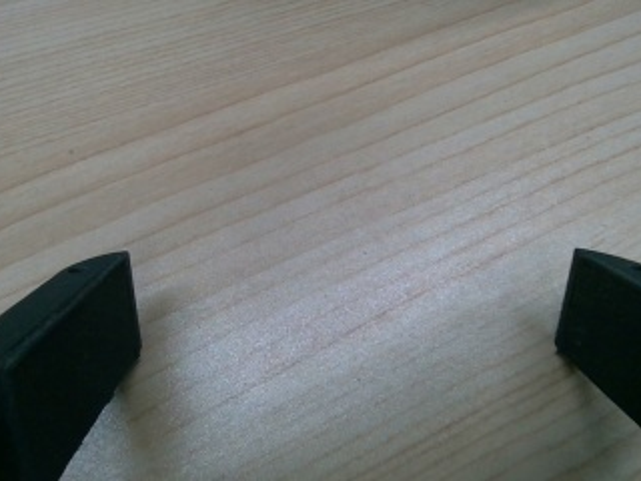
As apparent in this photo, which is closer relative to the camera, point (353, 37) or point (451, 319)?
point (451, 319)

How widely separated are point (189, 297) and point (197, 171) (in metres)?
0.048

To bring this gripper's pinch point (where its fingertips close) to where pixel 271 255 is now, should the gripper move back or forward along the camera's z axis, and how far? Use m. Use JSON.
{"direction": "forward", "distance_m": 0.027}

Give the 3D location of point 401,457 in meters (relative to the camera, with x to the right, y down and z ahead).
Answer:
(0.021, 0.057, 0.115)

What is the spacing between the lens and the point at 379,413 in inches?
4.73

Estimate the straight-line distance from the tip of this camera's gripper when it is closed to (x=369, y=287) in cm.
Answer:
2.6

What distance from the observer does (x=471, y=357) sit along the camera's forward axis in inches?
5.04

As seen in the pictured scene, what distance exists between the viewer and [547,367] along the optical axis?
0.127 meters

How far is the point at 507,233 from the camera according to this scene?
0.483ft

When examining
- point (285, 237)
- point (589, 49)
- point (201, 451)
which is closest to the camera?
point (201, 451)

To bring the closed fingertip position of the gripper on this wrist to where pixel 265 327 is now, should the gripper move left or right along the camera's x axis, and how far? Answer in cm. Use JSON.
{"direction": "left", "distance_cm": 2.1}

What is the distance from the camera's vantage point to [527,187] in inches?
6.13

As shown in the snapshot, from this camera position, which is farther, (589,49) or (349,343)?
(589,49)

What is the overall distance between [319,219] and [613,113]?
0.124 m

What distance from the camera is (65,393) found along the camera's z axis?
69 mm

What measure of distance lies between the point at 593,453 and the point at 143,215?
0.151m

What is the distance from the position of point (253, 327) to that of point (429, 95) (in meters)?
0.114

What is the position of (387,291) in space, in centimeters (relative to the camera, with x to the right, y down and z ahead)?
(2.1, 1.6, 13.6)

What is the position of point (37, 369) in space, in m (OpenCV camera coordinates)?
(-0.042, 0.019, 0.062)

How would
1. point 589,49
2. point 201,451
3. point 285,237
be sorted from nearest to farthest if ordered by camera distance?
point 201,451 → point 285,237 → point 589,49

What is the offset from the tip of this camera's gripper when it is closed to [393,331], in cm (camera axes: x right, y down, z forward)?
(1.7, 2.0, 1.7)

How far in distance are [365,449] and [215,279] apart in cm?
6.6

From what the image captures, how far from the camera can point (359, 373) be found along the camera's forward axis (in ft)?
0.409

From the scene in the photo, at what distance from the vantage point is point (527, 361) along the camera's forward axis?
0.128 metres

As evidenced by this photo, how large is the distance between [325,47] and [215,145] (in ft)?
0.223

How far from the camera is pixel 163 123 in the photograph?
0.543 feet
